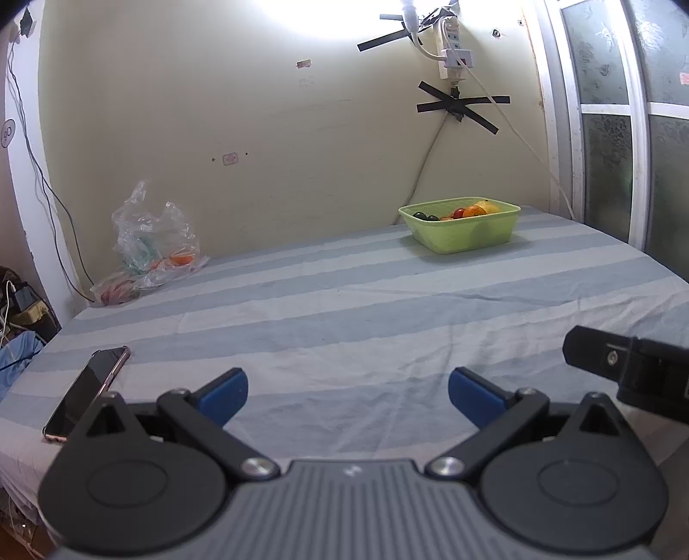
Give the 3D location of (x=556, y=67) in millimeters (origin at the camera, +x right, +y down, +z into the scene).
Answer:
(474, -535, 490)

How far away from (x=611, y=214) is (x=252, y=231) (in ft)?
2.67

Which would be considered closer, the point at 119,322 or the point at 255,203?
the point at 119,322

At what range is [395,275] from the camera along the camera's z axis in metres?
0.41

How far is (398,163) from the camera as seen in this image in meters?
0.64

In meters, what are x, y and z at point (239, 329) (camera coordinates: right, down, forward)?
(-0.133, 0.038, 0.357)

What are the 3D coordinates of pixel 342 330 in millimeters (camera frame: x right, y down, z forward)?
(-11, 34, 322)

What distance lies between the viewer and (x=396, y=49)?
1.714 ft

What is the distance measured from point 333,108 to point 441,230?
14.47 inches

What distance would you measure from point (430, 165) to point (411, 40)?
29.3 centimetres

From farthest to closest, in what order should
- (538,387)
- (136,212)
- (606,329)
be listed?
1. (136,212)
2. (606,329)
3. (538,387)

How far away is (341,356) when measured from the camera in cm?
28.5

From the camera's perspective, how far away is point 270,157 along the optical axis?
2.000 ft

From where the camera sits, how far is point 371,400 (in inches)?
9.24

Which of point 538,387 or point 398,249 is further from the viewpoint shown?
point 398,249

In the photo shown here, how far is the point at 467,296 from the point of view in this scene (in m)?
0.34

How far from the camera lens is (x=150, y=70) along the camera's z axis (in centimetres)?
48.0

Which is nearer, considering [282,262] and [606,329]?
[606,329]

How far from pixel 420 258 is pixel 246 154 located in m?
0.43

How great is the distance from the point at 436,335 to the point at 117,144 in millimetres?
792

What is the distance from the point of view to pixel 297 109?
57.0cm

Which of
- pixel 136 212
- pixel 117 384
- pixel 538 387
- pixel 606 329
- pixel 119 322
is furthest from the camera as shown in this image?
pixel 136 212

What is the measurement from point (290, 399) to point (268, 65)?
25.11 inches
